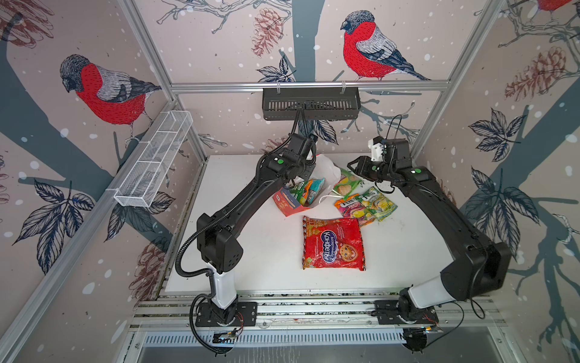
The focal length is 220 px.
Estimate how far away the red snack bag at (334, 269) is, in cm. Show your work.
Edges: (302, 269), (366, 269)
Actual span ≈ 23.5 cm
Span in pixels = 366 - 302 = 64 px
Distance = focal length · actual span / span in pixels = 220 · 23.5 / 64 = 80.8 cm
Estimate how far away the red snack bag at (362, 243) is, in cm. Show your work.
Edges: (358, 217), (366, 269)
Actual span ≈ 20.3 cm
Span in pixels = √((366 - 358)² + (269 - 217)²) = 53 px
Distance = focal length · actual span / span in pixels = 220 · 20.3 / 53 = 84.3 cm
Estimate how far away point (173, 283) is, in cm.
82.7
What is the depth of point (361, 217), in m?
0.954
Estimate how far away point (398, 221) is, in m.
0.978
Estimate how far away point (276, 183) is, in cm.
54.9
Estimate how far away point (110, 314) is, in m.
0.754
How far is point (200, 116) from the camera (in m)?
1.085
